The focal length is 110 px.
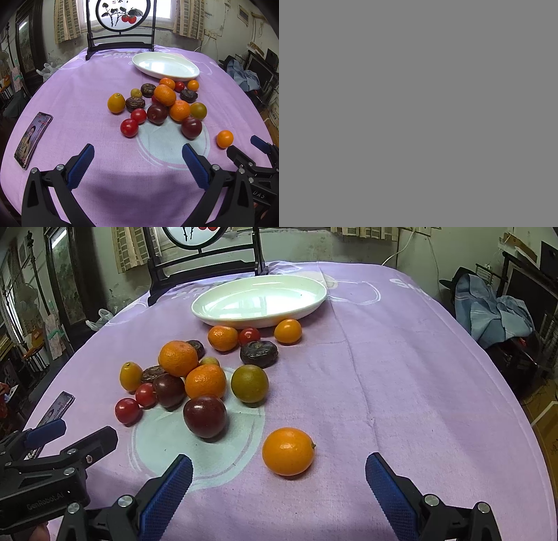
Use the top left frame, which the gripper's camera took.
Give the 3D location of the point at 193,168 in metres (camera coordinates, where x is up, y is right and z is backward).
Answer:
(-0.049, 0.051, -0.081)

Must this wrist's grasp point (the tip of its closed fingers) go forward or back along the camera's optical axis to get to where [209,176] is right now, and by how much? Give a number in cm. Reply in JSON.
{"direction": "back", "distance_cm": 7.4}

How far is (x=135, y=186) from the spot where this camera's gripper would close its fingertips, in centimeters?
7.0

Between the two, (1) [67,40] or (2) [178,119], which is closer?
(2) [178,119]

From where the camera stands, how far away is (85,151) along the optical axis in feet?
0.296

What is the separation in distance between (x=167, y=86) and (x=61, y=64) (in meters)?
1.489

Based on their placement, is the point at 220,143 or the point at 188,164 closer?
the point at 188,164

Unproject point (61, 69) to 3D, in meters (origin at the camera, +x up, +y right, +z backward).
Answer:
(0.219, -0.367, -0.381)

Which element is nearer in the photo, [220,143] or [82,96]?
[220,143]

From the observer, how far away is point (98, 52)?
541 millimetres

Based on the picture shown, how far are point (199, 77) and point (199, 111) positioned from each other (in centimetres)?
24.1

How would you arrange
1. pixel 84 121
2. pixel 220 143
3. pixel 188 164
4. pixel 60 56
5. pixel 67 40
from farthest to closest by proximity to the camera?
pixel 60 56 → pixel 67 40 → pixel 84 121 → pixel 220 143 → pixel 188 164

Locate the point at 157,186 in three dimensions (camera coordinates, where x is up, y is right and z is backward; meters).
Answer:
(-0.106, 0.029, -0.133)

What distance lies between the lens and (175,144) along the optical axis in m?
0.180

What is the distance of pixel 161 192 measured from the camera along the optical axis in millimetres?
126

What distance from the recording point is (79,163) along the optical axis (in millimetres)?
74

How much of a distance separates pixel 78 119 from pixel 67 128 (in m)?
0.034

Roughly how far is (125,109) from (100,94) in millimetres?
90

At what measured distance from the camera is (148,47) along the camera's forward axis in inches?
19.22

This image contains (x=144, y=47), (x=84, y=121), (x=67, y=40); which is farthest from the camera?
(x=67, y=40)

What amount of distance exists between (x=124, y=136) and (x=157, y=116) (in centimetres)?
6.9

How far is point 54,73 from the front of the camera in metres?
0.795

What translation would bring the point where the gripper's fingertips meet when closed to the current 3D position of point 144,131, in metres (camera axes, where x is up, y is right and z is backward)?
(0.005, 0.013, -0.068)

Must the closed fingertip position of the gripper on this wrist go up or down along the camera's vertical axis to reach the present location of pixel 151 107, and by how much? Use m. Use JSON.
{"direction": "up", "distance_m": 0.049}

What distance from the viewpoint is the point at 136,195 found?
0.406 feet

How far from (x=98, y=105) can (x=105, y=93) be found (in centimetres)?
4.5

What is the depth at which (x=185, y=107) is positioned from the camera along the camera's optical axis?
19.5 centimetres
